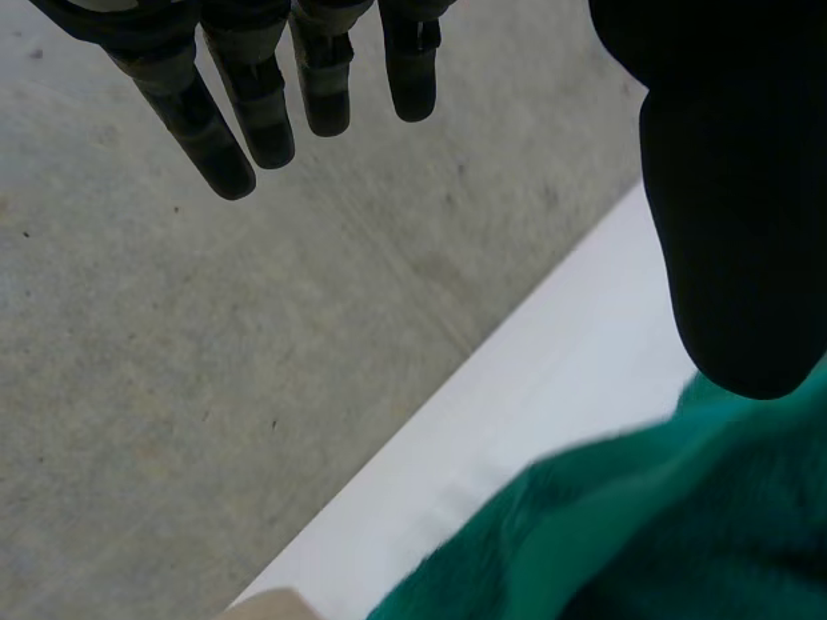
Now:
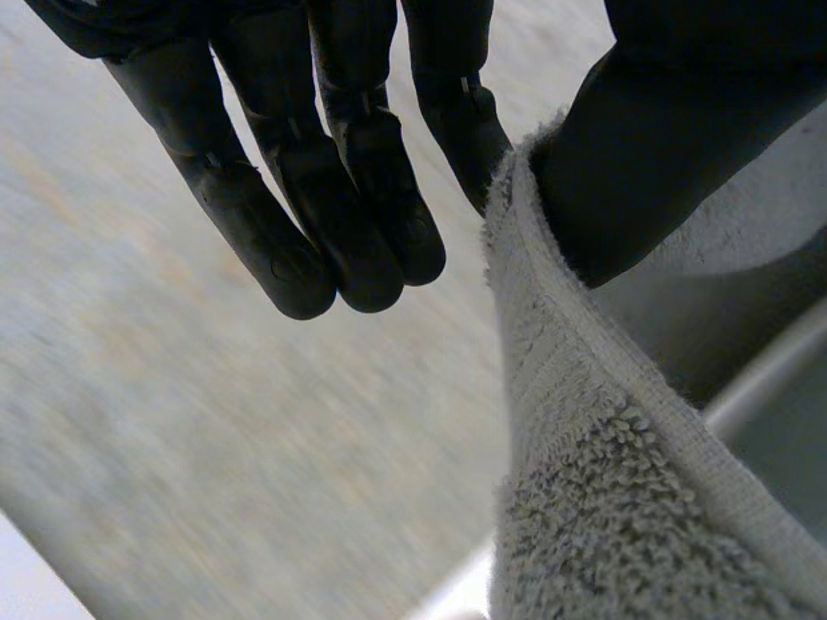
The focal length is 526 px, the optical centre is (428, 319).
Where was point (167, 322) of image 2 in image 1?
out of view
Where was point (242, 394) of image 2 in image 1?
[9, 365]
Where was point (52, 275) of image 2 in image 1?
out of view
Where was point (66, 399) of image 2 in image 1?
out of view
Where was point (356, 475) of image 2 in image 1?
[165, 450]
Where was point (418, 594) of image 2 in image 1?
[240, 570]
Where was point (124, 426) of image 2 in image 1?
out of view
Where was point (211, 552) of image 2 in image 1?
out of view
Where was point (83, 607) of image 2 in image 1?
out of view
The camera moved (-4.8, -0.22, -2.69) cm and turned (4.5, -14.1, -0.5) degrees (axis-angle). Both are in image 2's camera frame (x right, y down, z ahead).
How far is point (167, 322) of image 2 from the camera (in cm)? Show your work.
Match in image 1: out of view, so can't triangulate
Depth by eye ≈ 54.2 cm
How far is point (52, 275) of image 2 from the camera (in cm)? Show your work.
Match in image 1: out of view, so can't triangulate
Depth by eye ≈ 53.1 cm
